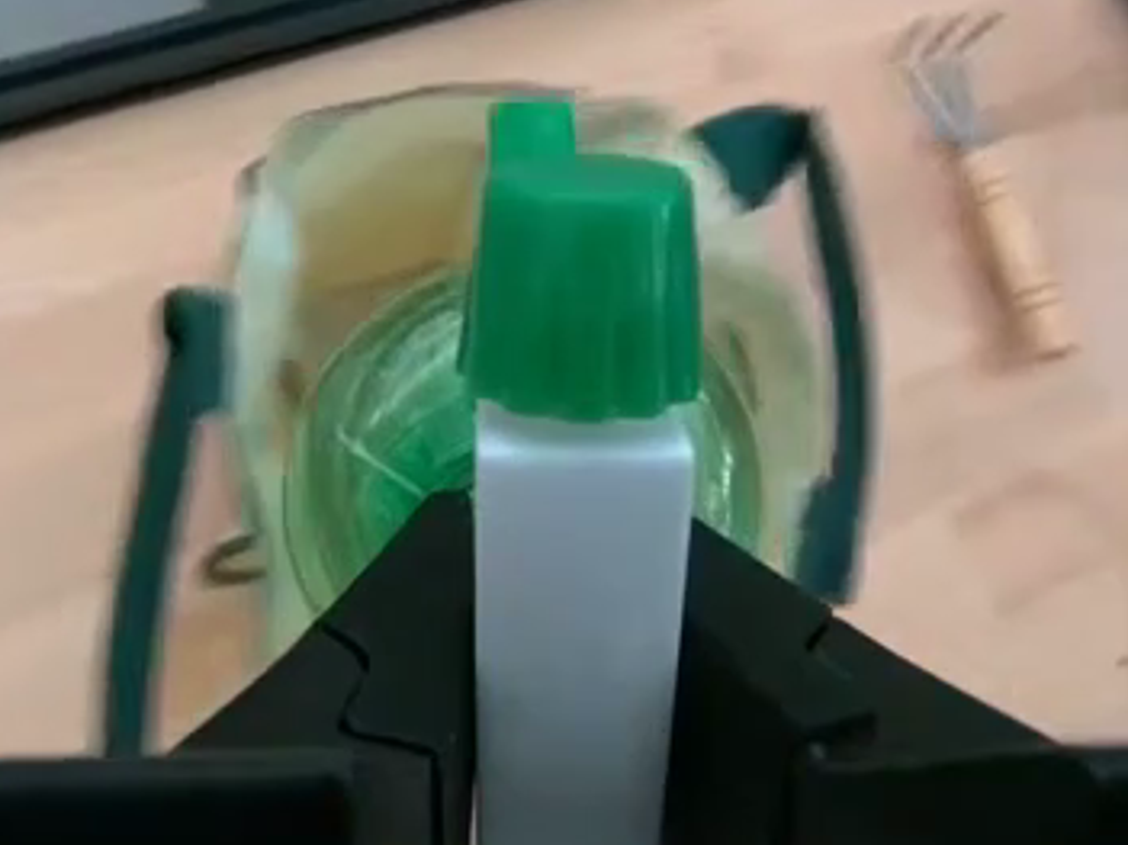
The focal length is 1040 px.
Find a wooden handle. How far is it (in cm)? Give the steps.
Pixel: (1023, 274)
Edges: (972, 149), (1056, 354)
Size in the image = √((1056 − 972)² + (354 − 149)²) = 222 px
Physical size ≈ 9.2 cm
Distance = focal length × physical size ÷ size in the image = 1040 × 9.2 ÷ 222 = 43.1 cm
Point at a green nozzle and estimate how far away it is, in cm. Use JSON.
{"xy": [583, 306], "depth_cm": 6.7}
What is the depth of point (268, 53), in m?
0.387
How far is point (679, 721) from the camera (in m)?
0.077
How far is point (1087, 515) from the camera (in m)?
0.406
